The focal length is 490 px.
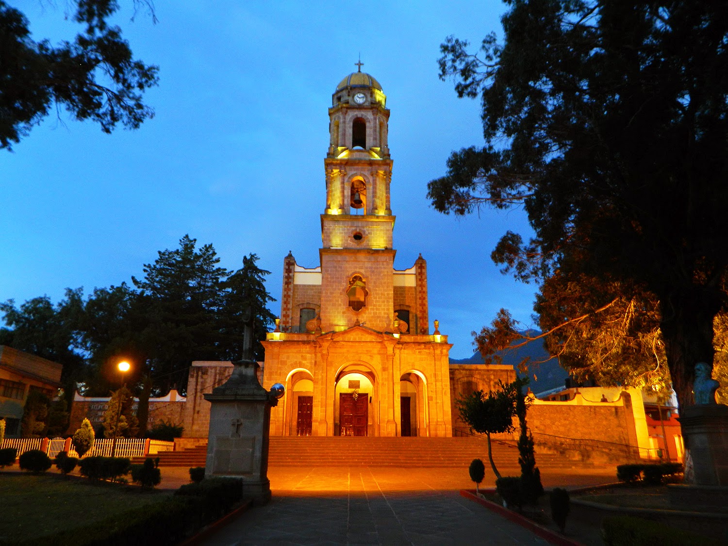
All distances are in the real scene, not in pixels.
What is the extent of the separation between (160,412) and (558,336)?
74.5 ft

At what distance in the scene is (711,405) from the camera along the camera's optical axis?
8578 mm

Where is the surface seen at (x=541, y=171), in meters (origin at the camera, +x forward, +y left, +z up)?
(13.59, -4.93, 2.82)

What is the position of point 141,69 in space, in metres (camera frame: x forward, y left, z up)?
(8.84, 4.01, 3.68)

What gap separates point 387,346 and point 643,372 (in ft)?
44.8

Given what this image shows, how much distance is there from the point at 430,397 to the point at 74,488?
1934 centimetres

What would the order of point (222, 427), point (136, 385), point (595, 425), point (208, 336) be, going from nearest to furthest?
point (222, 427)
point (595, 425)
point (136, 385)
point (208, 336)

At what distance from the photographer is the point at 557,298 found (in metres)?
17.8

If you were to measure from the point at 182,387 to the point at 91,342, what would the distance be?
25.6ft

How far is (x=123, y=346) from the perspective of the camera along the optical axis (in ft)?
98.6

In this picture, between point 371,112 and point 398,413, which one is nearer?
point 398,413

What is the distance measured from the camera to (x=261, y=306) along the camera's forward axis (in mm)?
46188

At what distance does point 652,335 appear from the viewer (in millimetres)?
15984

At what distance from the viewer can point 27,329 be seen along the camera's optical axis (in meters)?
37.5

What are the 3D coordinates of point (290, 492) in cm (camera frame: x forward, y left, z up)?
(1195, 178, -535)

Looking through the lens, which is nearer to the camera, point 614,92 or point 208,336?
point 614,92

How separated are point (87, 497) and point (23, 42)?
8831mm

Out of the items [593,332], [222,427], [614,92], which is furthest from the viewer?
[593,332]

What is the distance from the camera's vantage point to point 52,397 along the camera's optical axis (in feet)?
103

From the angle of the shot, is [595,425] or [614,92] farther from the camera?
[595,425]

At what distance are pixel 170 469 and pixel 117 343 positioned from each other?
14.9m

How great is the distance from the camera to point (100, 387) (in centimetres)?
3027

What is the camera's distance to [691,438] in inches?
347
